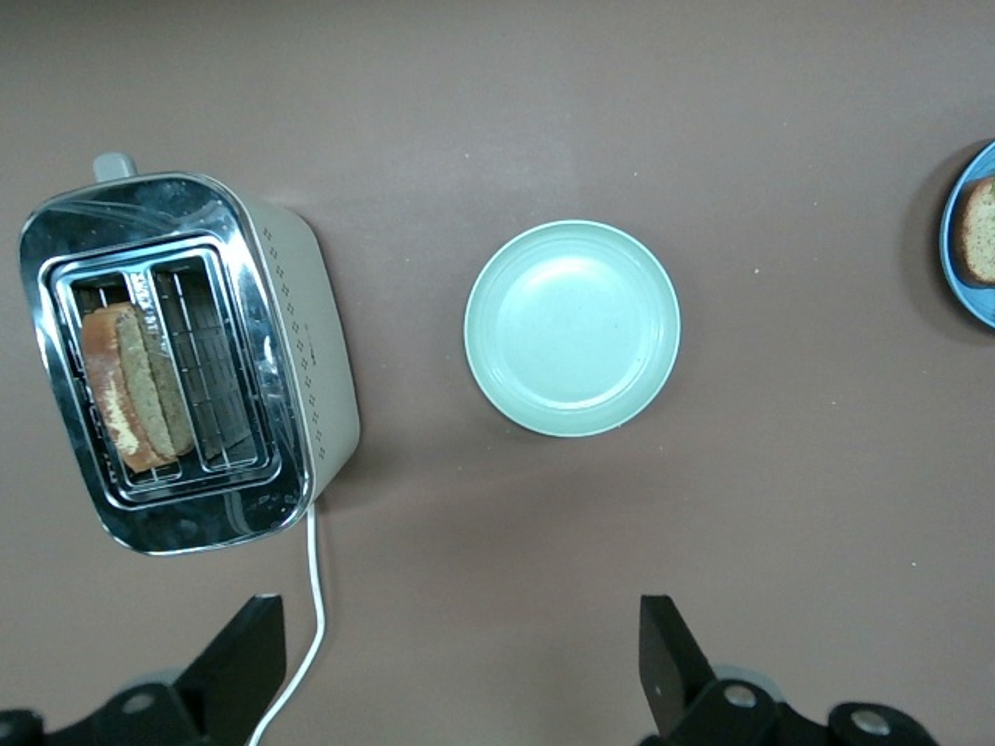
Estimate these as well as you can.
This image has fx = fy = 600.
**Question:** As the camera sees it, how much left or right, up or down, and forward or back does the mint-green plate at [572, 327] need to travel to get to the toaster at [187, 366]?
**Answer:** left by 28.0cm, then down by 4.0cm, then back by 16.3cm

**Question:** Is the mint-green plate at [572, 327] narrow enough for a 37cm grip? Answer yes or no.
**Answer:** yes

